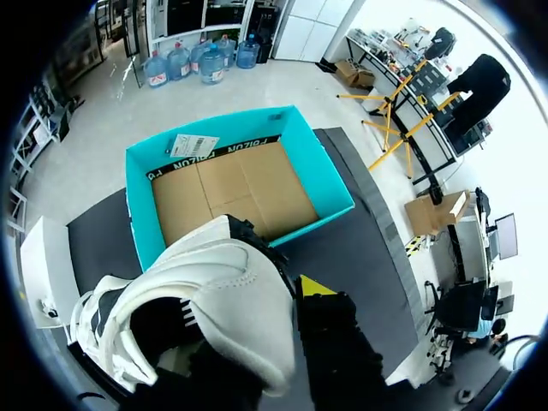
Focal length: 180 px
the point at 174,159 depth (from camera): 36.3cm
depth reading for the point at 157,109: 125.4cm
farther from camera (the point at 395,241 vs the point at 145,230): the point at 395,241
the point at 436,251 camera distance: 173.9cm
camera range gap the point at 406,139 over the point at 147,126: 22.0cm
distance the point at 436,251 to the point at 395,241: 204.3cm
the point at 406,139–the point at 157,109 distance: 253.9cm
